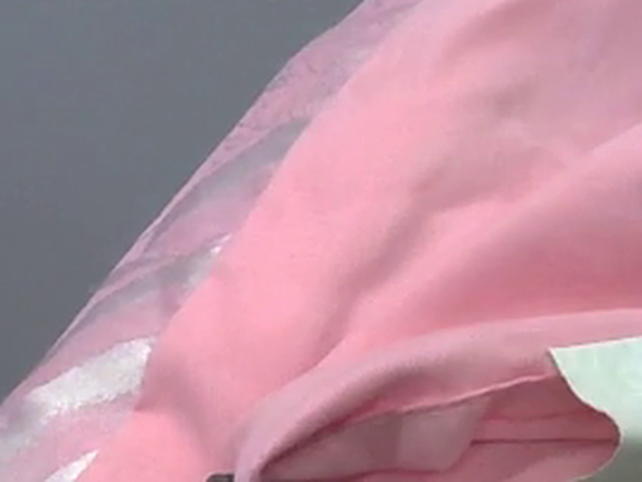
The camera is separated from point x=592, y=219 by 6 in.
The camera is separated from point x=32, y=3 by 21 in.
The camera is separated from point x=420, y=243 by 6 in.
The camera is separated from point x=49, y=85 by 22 in.
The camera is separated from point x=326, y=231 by 6 in.
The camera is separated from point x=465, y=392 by 5 in.
